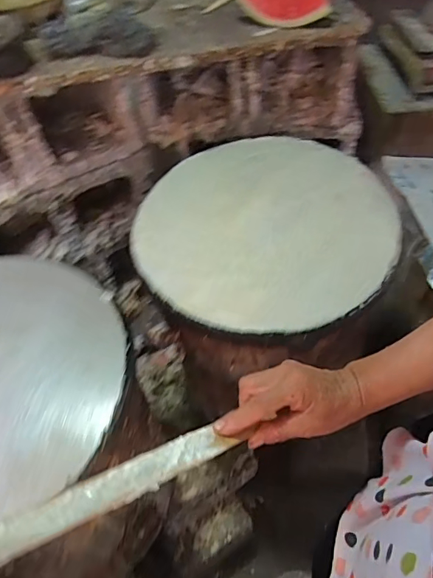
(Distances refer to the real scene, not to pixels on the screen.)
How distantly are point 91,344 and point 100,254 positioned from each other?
463 millimetres

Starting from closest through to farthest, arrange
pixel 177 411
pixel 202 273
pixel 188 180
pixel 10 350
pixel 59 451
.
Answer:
pixel 59 451, pixel 10 350, pixel 202 273, pixel 188 180, pixel 177 411

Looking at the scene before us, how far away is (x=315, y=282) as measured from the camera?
0.60m

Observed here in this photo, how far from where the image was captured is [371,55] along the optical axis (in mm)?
1312

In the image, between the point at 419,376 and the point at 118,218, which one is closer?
the point at 419,376

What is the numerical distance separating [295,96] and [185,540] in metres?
0.96

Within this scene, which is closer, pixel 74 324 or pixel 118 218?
pixel 74 324

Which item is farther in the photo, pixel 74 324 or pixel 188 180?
pixel 188 180

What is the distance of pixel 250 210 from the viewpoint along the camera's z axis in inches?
26.44

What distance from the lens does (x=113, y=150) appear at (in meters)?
0.86

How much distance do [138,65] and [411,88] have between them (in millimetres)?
872

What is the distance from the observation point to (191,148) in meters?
0.90

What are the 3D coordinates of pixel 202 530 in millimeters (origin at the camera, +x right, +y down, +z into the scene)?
(-30, 523, 998)

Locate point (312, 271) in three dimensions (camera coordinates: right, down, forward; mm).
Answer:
(132, -25, 613)

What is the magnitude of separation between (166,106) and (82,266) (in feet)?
1.28

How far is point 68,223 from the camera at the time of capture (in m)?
0.90

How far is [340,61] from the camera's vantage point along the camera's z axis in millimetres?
813

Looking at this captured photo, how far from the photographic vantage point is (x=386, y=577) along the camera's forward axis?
376 mm

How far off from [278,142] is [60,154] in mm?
389

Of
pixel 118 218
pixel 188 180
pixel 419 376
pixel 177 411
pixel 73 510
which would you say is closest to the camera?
pixel 73 510

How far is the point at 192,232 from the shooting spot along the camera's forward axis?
64.7 cm

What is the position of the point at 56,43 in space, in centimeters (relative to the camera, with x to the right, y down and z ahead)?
(-22.5, -34.9, 65.2)

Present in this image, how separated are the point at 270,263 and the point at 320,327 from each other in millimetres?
118
